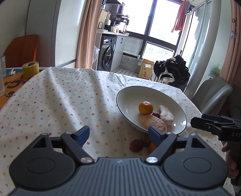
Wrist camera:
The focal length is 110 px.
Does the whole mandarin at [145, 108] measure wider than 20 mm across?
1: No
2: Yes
2
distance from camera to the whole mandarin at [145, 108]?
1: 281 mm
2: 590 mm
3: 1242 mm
1
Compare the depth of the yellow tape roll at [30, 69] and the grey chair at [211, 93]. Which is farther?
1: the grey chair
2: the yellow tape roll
1
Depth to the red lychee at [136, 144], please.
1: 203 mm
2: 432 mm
1
